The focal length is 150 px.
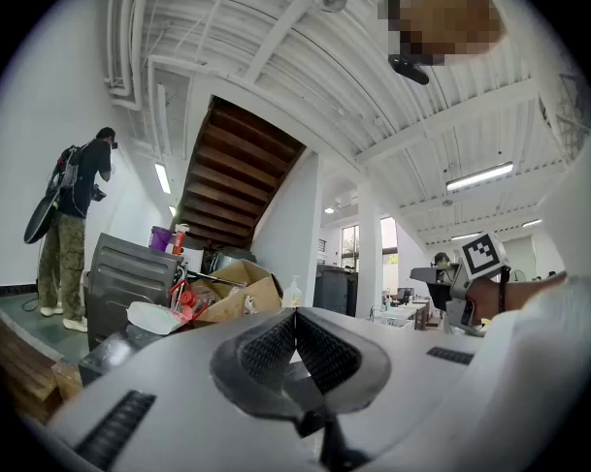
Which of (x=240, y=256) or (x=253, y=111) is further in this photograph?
(x=240, y=256)

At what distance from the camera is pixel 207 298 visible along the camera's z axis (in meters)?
0.718

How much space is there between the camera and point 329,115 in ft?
4.685

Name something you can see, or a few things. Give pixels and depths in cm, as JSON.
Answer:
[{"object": "cardboard box", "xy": [239, 298], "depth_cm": 72.6}]

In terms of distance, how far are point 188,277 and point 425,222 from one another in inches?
211.59

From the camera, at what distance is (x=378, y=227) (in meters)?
1.865

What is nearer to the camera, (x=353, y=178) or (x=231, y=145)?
(x=231, y=145)

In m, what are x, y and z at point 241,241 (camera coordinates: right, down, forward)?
(-1.108, 0.122, 2.876)

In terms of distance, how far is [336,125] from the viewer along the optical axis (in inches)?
60.82

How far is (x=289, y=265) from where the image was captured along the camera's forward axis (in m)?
1.614

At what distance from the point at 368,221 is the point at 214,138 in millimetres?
2296

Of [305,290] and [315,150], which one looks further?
[315,150]

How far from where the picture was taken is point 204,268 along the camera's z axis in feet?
7.358

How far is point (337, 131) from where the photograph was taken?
162.7cm

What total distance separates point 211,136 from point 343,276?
2.374m

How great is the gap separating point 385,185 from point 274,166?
2151 millimetres

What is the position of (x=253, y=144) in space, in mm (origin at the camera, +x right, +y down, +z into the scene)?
(-563, -1229, 1730)

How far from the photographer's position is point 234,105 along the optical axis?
1293 mm
